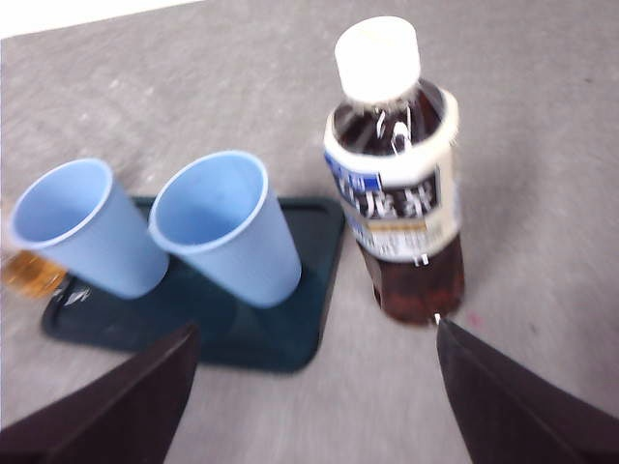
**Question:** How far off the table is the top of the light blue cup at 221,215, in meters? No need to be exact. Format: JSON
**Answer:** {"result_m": 0.11}

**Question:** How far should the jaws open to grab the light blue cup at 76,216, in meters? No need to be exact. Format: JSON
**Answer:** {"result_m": 0.08}

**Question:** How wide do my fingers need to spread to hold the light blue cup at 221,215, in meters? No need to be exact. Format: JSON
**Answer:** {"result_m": 0.08}

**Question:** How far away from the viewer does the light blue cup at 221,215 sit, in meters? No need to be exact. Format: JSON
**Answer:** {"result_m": 0.33}

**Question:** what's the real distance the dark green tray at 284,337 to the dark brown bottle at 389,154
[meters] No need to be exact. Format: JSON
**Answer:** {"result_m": 0.19}

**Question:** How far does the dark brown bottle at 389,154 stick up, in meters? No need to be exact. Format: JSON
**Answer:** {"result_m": 0.21}

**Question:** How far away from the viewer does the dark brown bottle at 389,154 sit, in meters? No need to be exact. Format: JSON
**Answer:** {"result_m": 0.18}

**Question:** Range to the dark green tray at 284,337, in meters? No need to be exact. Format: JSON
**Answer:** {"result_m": 0.33}

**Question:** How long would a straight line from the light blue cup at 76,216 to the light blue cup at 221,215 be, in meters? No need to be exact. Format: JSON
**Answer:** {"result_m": 0.13}

